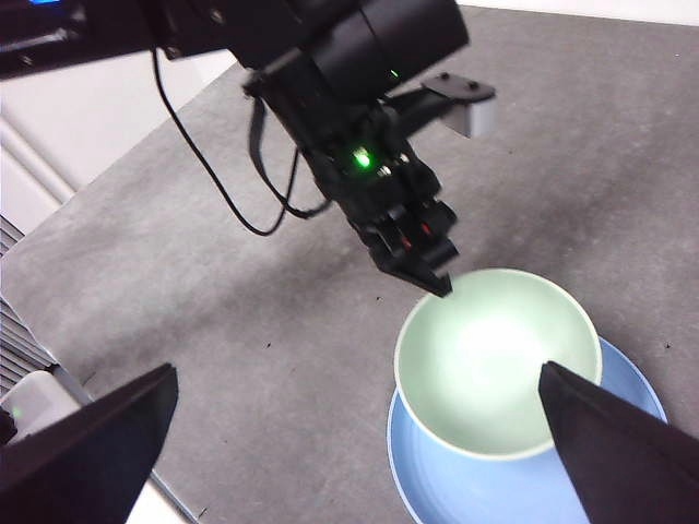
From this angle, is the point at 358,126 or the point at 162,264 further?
the point at 162,264

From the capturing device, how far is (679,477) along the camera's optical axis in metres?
0.07

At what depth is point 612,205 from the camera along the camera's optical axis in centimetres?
49.2

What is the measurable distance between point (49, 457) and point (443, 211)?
26.7 cm

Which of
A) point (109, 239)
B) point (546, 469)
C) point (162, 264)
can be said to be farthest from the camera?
point (109, 239)

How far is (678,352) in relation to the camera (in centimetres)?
39.3

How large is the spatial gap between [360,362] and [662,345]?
0.828ft

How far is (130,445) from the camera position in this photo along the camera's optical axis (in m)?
0.10

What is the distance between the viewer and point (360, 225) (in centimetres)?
31.0

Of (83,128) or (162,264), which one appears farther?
(83,128)

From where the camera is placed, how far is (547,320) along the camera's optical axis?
354 mm

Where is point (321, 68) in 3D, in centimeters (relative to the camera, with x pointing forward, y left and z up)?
(24.7, 1.8, 9.6)

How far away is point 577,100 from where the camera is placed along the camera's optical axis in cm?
59.7

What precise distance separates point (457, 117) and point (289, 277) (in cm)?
31.5

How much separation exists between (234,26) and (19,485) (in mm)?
221

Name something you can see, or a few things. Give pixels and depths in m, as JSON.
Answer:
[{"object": "bowl", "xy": [497, 366], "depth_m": 0.370}]

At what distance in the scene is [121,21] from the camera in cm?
23.8

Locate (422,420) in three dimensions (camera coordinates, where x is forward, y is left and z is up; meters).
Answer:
(0.345, -0.045, -0.112)
